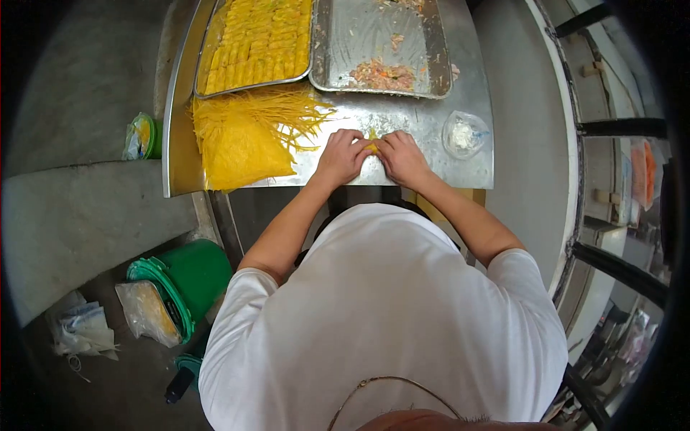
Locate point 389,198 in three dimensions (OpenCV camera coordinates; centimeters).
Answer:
(28.7, -9.5, 127.3)

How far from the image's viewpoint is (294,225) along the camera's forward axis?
0.409 meters

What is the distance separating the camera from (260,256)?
1.198 ft

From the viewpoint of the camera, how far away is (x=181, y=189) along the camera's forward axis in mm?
441

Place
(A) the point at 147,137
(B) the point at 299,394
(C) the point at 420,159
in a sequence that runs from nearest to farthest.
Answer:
(B) the point at 299,394, (C) the point at 420,159, (A) the point at 147,137

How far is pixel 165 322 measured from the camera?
60.2 cm

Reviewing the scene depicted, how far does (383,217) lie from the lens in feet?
1.192

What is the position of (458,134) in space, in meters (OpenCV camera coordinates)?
(0.307, -0.209, 0.494)

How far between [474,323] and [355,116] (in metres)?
0.496

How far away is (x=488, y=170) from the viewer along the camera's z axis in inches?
20.51

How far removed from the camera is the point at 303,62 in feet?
1.404

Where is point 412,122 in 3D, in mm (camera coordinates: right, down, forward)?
(182, -234, 506)

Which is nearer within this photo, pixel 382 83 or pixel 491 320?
pixel 491 320

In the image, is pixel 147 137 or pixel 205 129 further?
pixel 147 137

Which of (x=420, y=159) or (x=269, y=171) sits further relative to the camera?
(x=269, y=171)

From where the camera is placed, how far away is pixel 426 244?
30.9 centimetres

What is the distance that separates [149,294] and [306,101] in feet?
2.850

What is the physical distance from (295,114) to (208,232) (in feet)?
3.347

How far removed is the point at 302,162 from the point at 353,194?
34.50 inches

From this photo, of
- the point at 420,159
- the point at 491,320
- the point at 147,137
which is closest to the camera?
the point at 491,320

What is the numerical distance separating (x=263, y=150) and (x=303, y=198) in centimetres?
19.2

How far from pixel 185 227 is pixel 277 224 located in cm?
101.9

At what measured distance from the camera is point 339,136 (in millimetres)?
475
